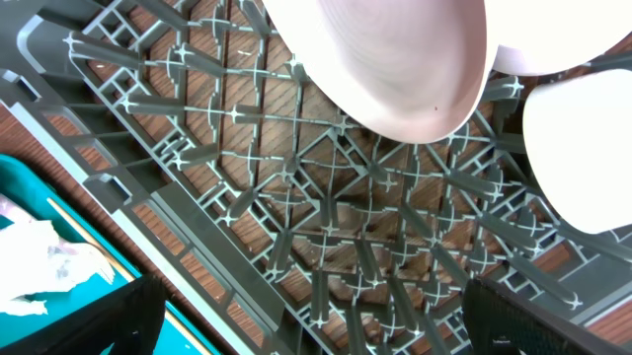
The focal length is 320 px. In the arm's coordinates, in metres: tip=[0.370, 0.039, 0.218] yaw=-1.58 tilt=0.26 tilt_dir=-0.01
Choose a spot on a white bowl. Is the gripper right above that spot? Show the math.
White bowl: at (396, 54)
Going straight down, the gripper lands at: (314, 175)
Offset right in the image ≈ 0.047 m
Offset up in the image ≈ 0.089 m
Image right, in the arm's axes = (cos(yaw), sin(yaw)) = (cos(-1.58), sin(-1.58)) = (-0.009, -1.000)
Image up, in the arm's axes = (-sin(yaw), cos(yaw)) = (1.000, -0.009)
Move = offset right × image right + offset up × image up = 0.047 × (-0.009, -1.000) + 0.089 × (1.000, -0.009) = (0.089, -0.048) m
Target = tip + move = (0.370, 0.039) + (0.089, -0.048) = (0.459, -0.009) m
Length of the move = √(0.089² + (-0.048)²) = 0.101 m
Lined up (within 0.02 m)? 0.101 ≥ 0.02, so no
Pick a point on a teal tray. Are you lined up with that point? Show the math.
Teal tray: at (25, 188)
Going straight down, the gripper lands at: (314, 175)
Offset right in the image ≈ -0.295 m
Offset up in the image ≈ -0.019 m
Image right, in the arm's axes = (cos(yaw), sin(yaw)) = (cos(-1.58), sin(-1.58)) = (-0.009, -1.000)
Image up, in the arm's axes = (-sin(yaw), cos(yaw)) = (1.000, -0.009)
Move = offset right × image right + offset up × image up = -0.295 × (-0.009, -1.000) + (-0.019) × (1.000, -0.009) = (-0.016, 0.295) m
Target = tip + move = (0.370, 0.039) + (-0.016, 0.295) = (0.354, 0.334) m
Length of the move = √((-0.016)² + 0.295²) = 0.295 m
Lined up (within 0.02 m)? 0.295 ≥ 0.02, so no
